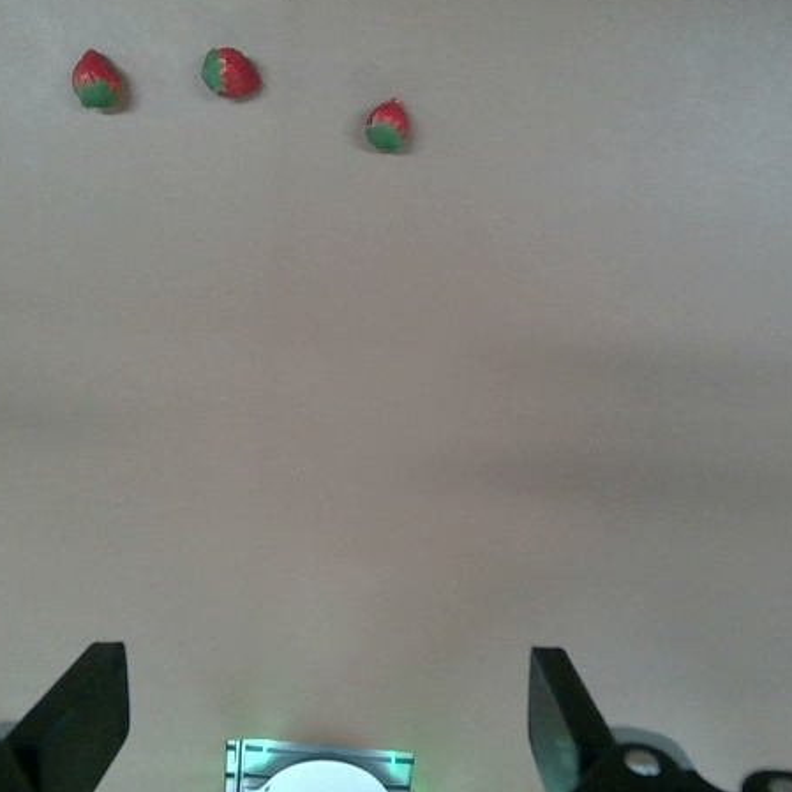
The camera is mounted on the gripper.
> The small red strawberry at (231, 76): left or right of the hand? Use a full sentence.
To grasp the small red strawberry at (231, 76), the jaws have to slide left.
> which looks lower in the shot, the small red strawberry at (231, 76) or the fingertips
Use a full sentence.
The fingertips are lower in the shot.
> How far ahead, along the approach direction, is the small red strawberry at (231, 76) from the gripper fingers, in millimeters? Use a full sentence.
Moving straight along its axis, the tool tip reaches the level of the small red strawberry at (231, 76) after 340mm.
